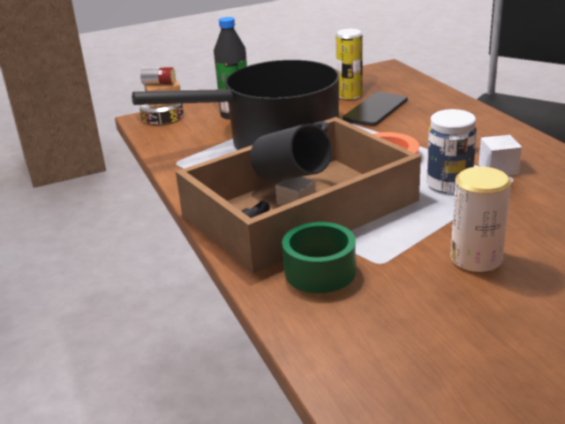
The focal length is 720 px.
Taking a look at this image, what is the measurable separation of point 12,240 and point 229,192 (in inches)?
76.63

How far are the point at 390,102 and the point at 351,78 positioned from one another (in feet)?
0.305

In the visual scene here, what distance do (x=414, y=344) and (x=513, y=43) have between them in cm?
191.5

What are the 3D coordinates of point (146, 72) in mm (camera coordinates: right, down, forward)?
(-263, -268, 1394)

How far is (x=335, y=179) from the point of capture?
1.163 metres

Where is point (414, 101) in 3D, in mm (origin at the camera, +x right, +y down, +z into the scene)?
(264, -221, 1444)

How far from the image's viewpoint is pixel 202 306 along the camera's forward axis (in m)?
2.362

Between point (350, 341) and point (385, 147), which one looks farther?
point (385, 147)

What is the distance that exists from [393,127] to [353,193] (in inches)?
14.67

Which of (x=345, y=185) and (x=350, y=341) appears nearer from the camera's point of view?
(x=350, y=341)

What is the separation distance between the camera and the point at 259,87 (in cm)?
136.5

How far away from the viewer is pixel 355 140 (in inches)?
45.65

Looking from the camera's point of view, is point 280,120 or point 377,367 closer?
point 377,367

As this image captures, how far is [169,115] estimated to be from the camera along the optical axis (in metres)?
1.404

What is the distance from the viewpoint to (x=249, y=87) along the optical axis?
4.434ft

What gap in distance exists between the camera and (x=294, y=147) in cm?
111.9

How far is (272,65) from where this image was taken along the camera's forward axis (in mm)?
1355
